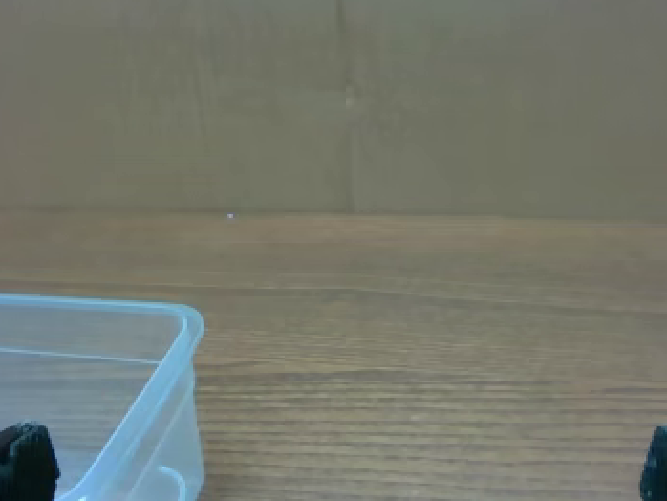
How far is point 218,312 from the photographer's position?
0.490 metres

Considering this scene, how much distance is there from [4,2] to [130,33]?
133 mm

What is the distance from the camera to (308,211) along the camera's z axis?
655 mm

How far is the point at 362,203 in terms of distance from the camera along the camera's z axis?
64.1 cm

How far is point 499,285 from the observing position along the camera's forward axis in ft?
1.640

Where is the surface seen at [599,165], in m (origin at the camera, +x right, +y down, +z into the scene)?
(0.251, -0.080, 0.578)

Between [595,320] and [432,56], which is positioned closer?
[595,320]

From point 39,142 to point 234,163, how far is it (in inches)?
8.72

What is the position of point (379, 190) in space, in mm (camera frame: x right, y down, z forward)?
(47, -61, 629)

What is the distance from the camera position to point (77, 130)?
2.164 feet

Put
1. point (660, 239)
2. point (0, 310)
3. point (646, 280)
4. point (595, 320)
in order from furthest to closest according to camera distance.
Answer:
1. point (660, 239)
2. point (646, 280)
3. point (595, 320)
4. point (0, 310)

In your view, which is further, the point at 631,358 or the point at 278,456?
the point at 631,358

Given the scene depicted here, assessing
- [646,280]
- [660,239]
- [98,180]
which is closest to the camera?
[646,280]

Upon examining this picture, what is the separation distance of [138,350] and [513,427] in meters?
0.215

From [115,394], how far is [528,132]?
1.398 ft

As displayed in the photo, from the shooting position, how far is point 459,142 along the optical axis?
593 mm

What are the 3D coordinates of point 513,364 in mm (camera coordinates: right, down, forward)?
(119, 75, 412)

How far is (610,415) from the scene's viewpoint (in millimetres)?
363

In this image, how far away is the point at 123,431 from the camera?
23.4 centimetres

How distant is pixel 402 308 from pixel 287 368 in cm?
10.7

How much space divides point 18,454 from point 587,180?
583 mm

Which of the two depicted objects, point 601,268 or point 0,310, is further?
point 601,268

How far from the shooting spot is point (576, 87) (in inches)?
21.68
